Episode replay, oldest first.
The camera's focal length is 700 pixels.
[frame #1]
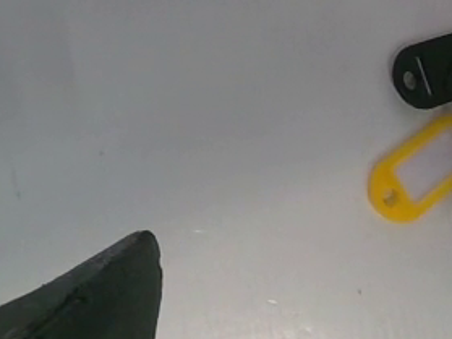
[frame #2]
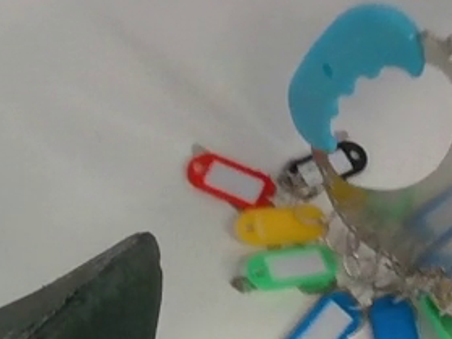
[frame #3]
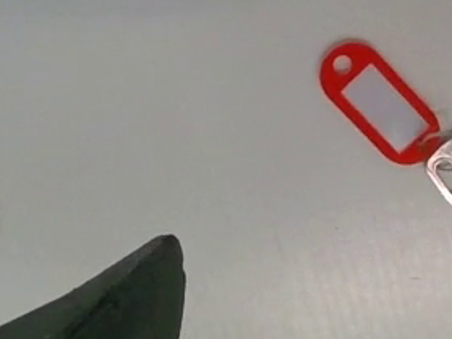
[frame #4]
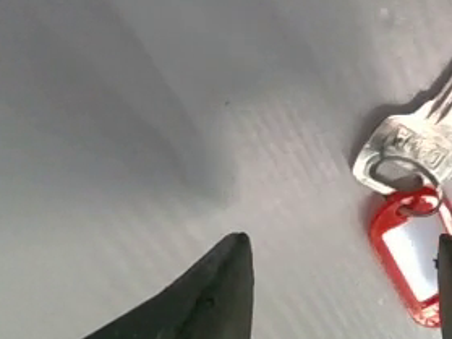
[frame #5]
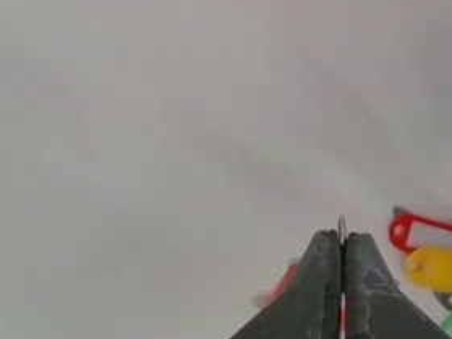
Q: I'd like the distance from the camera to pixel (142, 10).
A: 18.9 inches
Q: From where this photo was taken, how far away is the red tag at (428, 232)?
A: 14.9 inches
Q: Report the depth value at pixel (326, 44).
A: 17.6 inches
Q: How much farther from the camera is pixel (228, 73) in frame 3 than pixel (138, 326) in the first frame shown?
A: 3.8 inches
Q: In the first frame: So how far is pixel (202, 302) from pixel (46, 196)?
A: 2.0 inches
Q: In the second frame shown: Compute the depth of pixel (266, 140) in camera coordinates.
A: 15.6 inches
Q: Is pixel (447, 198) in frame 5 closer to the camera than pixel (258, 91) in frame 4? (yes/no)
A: no
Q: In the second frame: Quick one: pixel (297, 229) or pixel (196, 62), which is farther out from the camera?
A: pixel (196, 62)
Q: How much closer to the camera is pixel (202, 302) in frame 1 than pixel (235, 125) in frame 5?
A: 9.1 inches
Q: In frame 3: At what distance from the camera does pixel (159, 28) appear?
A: 9.2 inches
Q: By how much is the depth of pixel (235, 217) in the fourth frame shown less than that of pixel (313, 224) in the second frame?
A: 7.7 inches
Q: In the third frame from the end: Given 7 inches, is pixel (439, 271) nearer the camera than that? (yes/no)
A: no
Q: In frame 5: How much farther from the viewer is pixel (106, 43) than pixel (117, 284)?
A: 2.9 inches
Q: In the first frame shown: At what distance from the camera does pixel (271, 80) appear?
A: 8.1 inches
